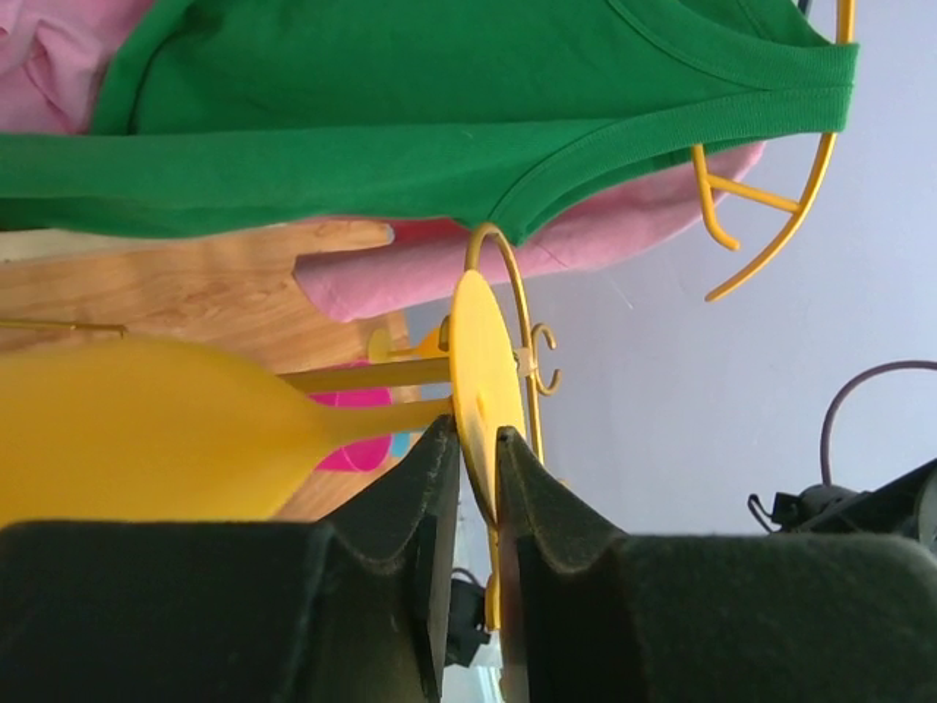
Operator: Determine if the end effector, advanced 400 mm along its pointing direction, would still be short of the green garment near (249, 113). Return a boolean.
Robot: False
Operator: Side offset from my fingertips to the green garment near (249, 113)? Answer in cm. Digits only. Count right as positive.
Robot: -15.9
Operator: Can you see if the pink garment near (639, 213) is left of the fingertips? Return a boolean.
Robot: False
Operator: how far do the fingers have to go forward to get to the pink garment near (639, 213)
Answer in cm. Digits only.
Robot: 23.1
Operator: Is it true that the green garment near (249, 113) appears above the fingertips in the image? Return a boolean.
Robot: True
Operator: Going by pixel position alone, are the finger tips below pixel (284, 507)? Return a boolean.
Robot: False
